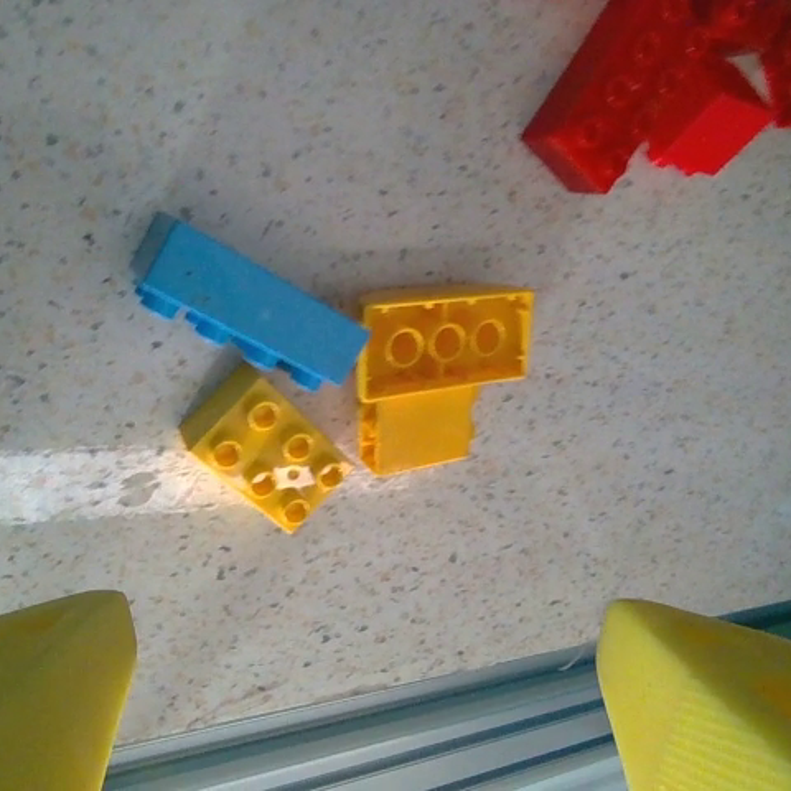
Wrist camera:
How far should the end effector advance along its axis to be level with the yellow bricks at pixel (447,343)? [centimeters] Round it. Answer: Around 13 cm forward.
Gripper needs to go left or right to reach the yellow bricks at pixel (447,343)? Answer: Should be right.
